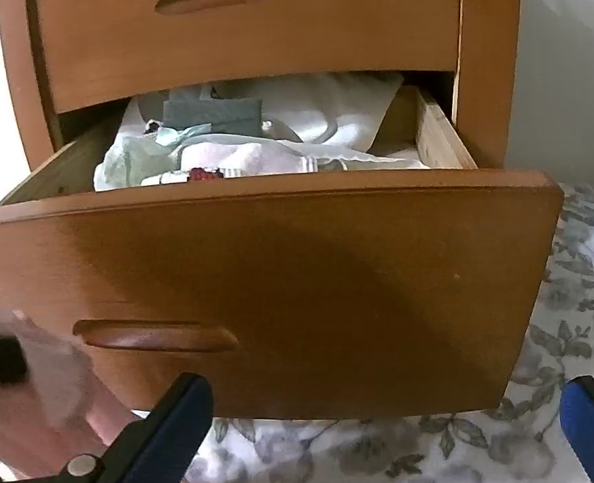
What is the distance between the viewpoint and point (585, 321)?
0.391 metres

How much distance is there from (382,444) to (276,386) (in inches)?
6.67

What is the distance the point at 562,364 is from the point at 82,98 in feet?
1.778

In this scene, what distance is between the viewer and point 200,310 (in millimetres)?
187

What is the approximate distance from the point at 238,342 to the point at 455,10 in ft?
0.912

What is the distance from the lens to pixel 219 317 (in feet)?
0.617

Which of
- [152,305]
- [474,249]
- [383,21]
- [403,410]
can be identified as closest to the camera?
[474,249]

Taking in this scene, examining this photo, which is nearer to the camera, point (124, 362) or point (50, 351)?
point (50, 351)

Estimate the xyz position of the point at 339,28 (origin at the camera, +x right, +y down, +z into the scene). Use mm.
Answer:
(26, -164, 290)

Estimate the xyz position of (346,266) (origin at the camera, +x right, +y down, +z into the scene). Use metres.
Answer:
(0.020, 0.010, 0.164)

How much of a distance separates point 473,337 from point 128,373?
19.2 cm

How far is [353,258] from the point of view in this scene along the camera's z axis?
162 mm

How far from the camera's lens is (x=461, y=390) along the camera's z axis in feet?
0.666

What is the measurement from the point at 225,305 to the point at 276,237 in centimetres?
4.4

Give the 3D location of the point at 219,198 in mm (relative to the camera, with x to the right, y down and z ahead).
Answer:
(-29, -16, 155)

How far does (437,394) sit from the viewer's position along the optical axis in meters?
0.206

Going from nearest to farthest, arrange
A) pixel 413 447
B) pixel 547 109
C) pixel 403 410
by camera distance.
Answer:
pixel 403 410 < pixel 413 447 < pixel 547 109

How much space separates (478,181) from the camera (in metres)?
0.142

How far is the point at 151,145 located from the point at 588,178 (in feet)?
2.572

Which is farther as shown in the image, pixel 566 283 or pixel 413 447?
pixel 566 283

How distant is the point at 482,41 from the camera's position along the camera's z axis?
0.897 feet

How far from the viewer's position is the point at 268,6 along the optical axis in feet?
0.941
